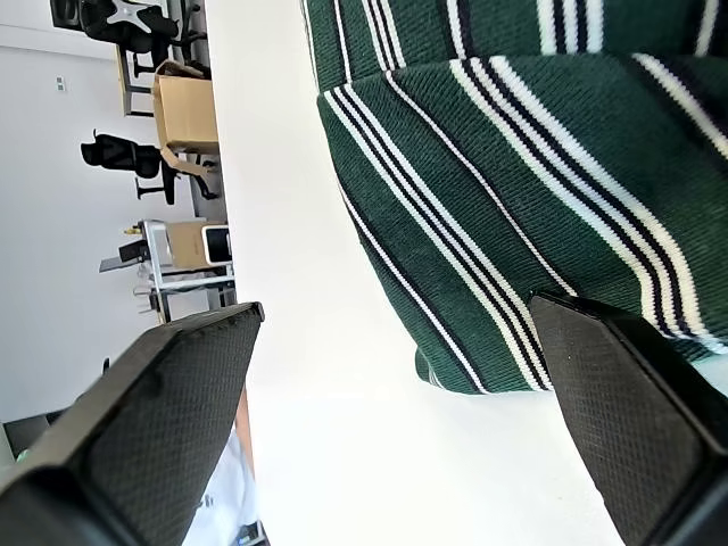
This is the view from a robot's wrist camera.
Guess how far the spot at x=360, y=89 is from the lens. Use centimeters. 12.9 cm
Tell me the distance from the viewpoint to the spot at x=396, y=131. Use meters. 0.121 m
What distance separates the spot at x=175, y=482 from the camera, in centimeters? 6.1 cm
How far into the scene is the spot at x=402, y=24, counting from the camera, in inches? 4.4 in
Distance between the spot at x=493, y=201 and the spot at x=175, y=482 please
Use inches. 4.0 in
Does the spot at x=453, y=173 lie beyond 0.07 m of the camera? Yep
